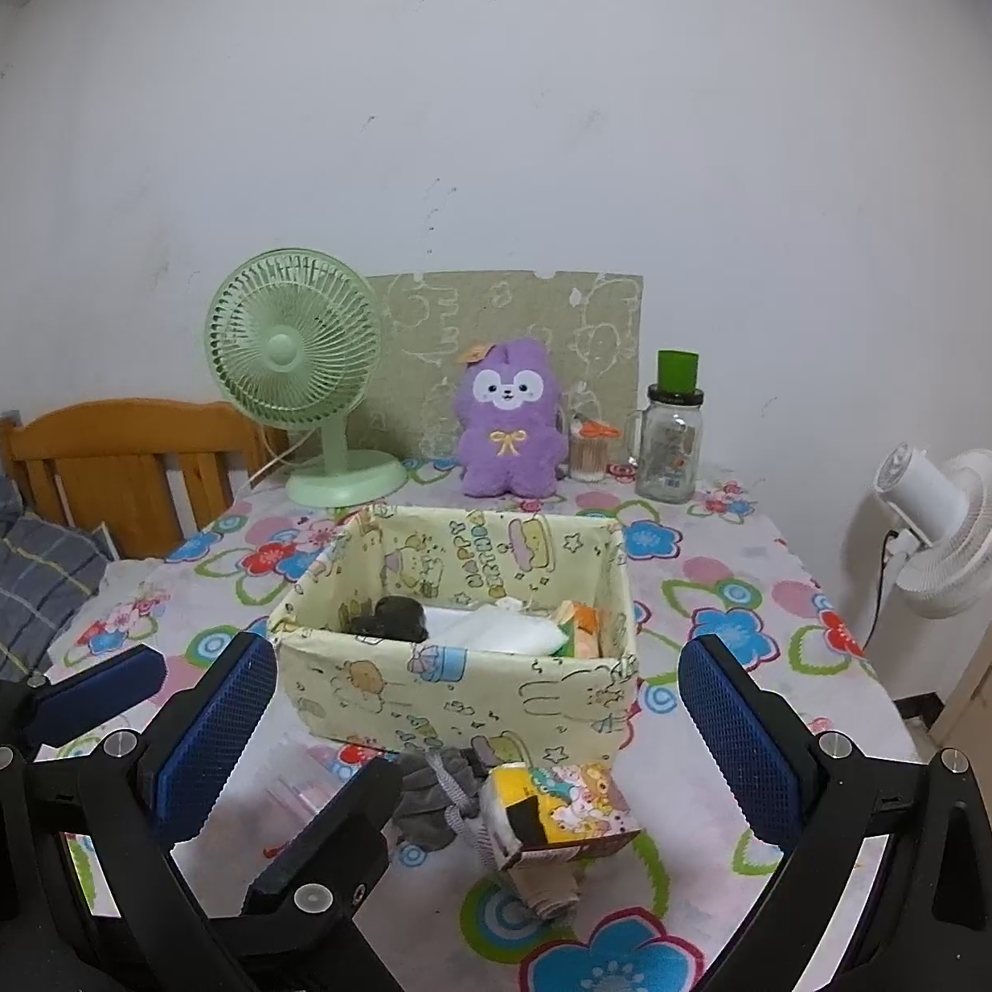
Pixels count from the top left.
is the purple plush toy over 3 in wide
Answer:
yes
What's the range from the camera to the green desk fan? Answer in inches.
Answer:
The green desk fan is at a depth of 19.0 in.
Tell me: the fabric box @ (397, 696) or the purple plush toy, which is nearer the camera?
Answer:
Looking at the fabric box @ (397, 696) and the purple plush toy, what sits nearer the lens is the fabric box.
